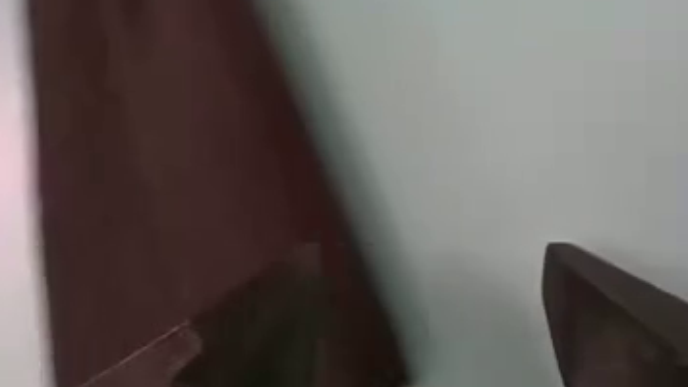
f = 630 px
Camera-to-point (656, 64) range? Close to 12.5 cm.
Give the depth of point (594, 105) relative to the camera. About 13.1 cm from the camera.
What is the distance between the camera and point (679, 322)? Maybe 7.4 cm.
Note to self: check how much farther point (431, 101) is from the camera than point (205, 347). Roughly 8.5 cm.
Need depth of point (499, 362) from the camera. Close to 13.0 cm.
